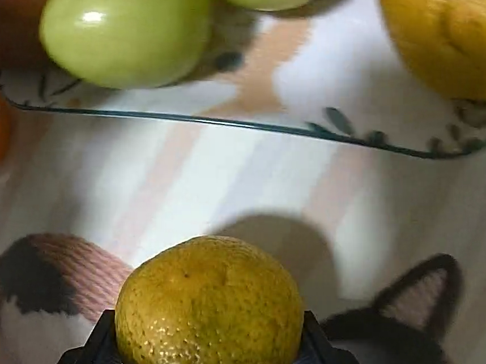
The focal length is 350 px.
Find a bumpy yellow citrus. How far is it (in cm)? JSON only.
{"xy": [210, 314], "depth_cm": 7.7}
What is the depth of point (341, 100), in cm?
10.5
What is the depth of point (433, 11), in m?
0.07
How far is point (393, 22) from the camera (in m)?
0.08
